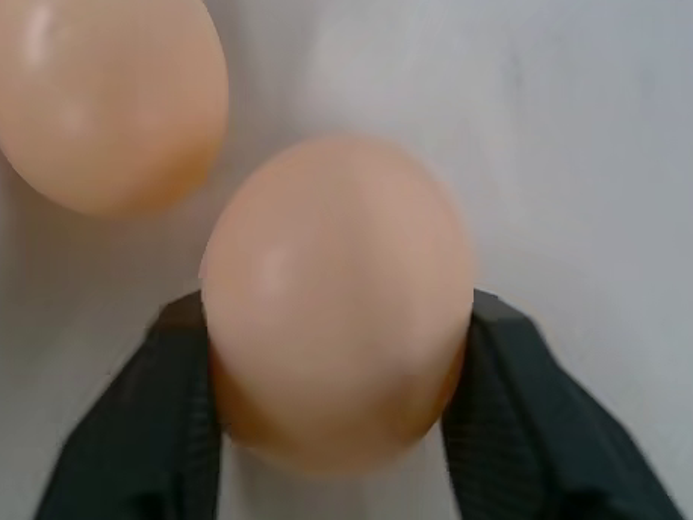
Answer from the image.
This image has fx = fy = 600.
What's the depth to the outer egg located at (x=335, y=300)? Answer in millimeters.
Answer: 70 millimeters
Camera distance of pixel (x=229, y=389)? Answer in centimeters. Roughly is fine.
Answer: 7 centimeters
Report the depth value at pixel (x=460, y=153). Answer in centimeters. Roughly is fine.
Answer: 13 centimeters
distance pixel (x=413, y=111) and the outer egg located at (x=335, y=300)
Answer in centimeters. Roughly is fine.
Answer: 7 centimeters
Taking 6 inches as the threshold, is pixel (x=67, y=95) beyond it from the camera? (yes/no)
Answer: no
